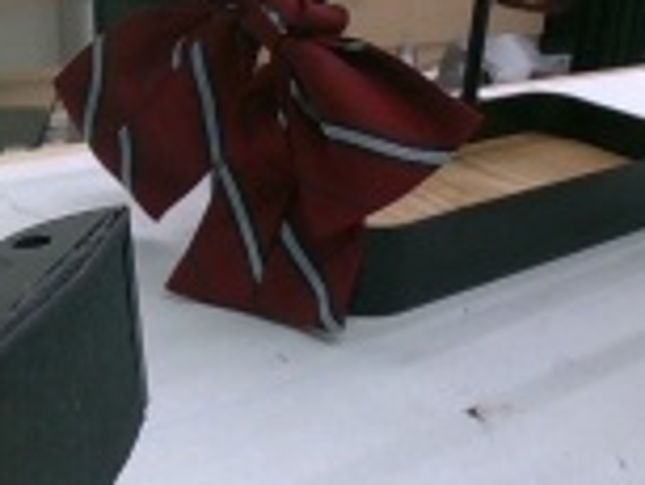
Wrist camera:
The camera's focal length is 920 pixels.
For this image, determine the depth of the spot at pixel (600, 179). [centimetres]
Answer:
32.7
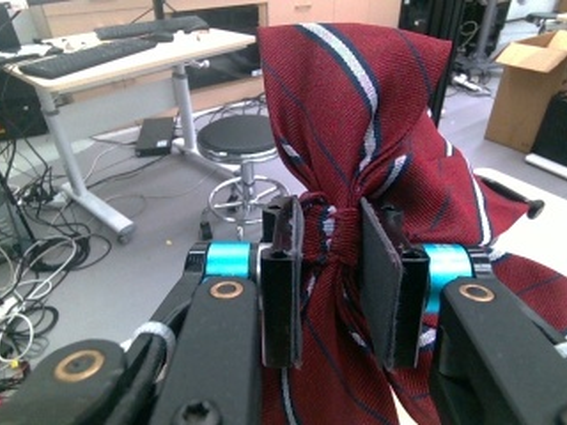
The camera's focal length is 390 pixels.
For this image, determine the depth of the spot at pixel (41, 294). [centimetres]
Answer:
129.4
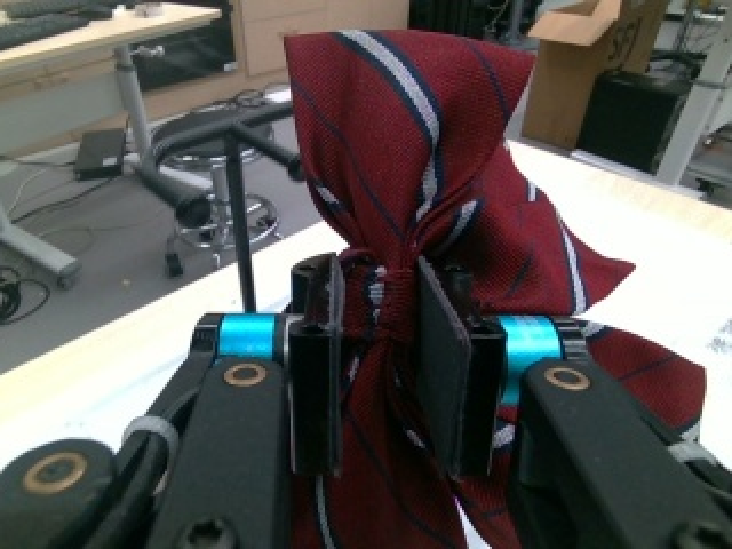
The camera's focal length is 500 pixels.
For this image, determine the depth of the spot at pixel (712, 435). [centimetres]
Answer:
32.2
